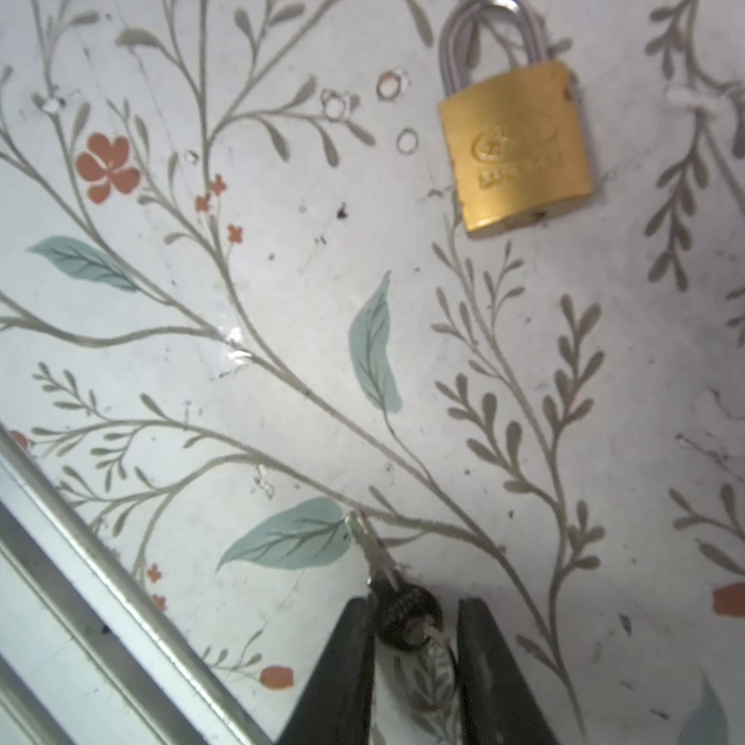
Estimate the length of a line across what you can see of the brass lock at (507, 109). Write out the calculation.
Actual size: about 2.4 cm
Opposite edges: (443, 123), (572, 97)
Size in pixels = sqrt((572 - 443)^2 + (123 - 97)^2) = 132 px
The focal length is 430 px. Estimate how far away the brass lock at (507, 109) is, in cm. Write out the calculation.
Depth = focal length * actual size / size in pixels = 430 * 2.4 / 132 = 7.8 cm
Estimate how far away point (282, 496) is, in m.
0.101
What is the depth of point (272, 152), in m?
0.098
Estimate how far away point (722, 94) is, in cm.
8.5
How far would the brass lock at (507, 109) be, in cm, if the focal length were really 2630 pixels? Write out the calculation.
Depth = focal length * actual size / size in pixels = 2630 * 2.4 / 132 = 47.8 cm
